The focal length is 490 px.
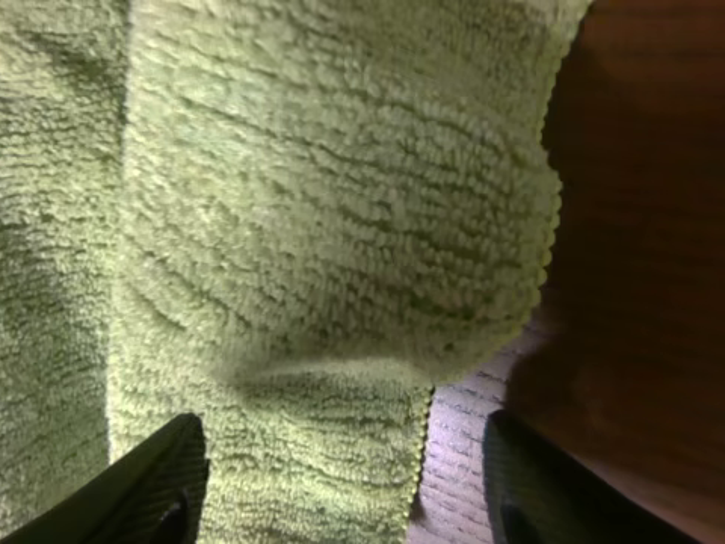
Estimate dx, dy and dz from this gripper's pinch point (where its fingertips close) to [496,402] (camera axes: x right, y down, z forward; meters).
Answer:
(0.032, -0.008, 0.006)

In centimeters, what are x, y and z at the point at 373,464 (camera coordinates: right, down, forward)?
(0.2, 4.1, 10.5)

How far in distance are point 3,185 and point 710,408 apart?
0.500ft

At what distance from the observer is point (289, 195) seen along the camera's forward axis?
0.07 meters

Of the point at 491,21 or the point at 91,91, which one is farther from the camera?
the point at 91,91

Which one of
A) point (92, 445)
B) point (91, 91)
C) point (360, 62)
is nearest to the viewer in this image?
point (360, 62)

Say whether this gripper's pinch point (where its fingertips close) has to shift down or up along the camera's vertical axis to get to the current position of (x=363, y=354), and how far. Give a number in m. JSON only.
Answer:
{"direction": "up", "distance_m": 0.022}

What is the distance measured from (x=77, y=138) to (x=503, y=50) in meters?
0.09

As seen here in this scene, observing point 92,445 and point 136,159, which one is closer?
point 136,159

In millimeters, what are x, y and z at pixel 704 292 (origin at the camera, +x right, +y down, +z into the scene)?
(56, 3, 82)

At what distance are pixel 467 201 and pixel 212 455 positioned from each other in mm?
79

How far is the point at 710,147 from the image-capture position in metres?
0.08

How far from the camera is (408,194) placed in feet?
0.22

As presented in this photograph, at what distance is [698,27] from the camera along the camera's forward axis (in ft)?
0.25

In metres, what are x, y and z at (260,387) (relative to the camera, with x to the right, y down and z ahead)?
(-0.020, 0.023, 0.095)

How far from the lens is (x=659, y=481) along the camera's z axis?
0.09m

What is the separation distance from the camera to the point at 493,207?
6.6cm

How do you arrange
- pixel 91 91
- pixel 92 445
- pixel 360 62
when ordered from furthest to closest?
pixel 92 445 > pixel 91 91 > pixel 360 62

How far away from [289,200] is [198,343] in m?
0.03

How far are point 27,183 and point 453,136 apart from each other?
0.10 metres

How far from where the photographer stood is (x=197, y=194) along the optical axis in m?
0.08

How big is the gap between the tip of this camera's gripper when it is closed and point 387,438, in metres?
0.01

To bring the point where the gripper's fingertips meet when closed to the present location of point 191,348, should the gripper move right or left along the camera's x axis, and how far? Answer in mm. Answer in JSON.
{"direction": "left", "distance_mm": 24}

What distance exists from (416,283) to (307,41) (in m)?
0.04

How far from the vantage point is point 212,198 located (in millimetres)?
75

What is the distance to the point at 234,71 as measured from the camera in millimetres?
67
